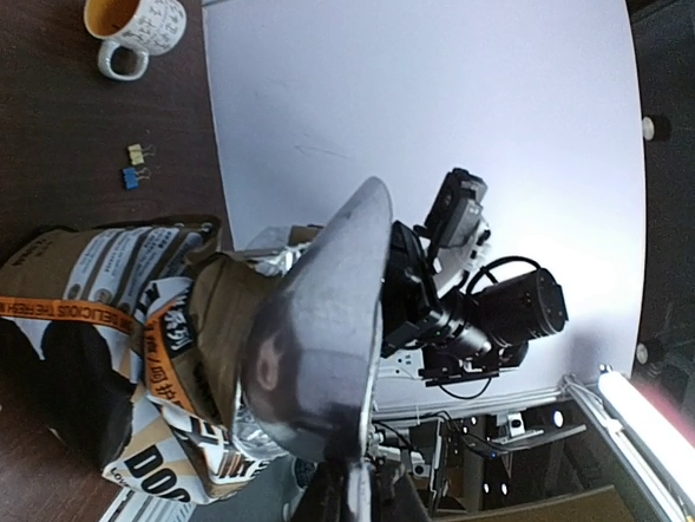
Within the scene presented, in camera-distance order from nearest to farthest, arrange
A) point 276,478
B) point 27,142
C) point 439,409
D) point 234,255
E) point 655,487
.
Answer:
point 234,255
point 27,142
point 655,487
point 276,478
point 439,409

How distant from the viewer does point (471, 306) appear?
0.33m

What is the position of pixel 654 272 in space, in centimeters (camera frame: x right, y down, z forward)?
(210.5, 5.8, 217.0)

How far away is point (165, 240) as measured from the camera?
0.27 meters

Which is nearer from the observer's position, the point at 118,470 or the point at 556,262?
the point at 118,470

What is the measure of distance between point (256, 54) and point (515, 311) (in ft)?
2.41

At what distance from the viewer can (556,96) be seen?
2.361 ft

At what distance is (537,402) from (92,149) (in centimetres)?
100.9

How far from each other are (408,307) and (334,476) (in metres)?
0.21

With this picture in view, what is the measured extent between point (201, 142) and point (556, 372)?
933mm

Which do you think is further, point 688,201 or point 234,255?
point 688,201

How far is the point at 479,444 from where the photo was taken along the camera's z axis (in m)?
0.85

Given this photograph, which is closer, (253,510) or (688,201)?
(253,510)

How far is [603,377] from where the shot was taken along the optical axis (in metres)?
0.72

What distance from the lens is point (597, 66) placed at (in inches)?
27.28

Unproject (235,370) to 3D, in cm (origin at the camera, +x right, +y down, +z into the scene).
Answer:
(-5.5, 5.3, 18.5)

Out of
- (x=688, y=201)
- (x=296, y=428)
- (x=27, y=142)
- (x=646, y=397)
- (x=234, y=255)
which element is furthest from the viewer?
(x=688, y=201)

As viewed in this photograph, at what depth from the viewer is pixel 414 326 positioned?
279mm

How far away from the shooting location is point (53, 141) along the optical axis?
12.37 inches

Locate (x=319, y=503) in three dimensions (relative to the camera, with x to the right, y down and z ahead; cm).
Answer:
(-0.6, 4.9, 7.0)

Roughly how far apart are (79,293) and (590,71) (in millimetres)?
962

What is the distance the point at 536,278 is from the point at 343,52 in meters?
0.65

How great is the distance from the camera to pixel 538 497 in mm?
3787
